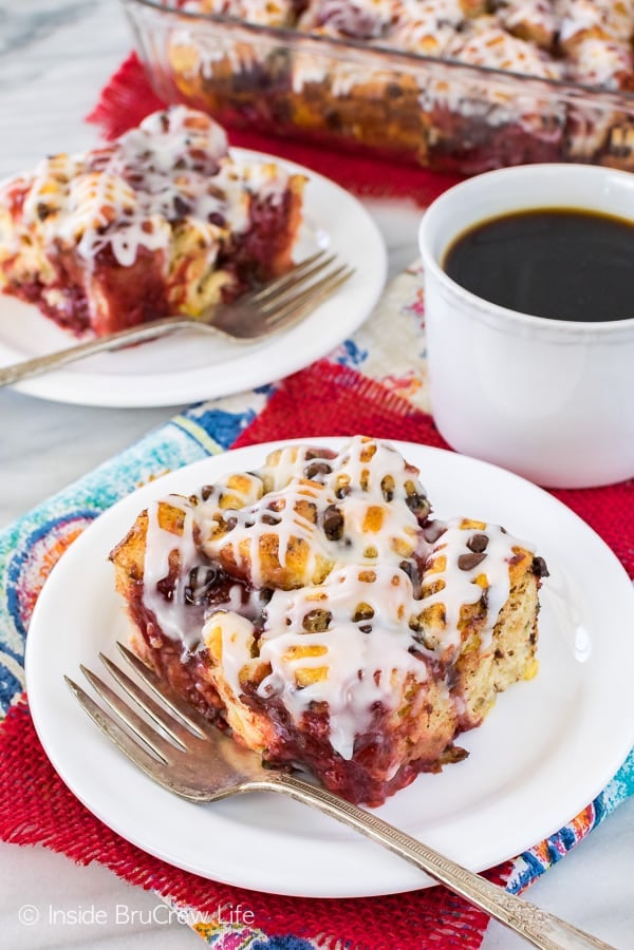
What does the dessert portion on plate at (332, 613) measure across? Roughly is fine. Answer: 0.12 m
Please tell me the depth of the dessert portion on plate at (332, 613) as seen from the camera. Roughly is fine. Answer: 0.46 m
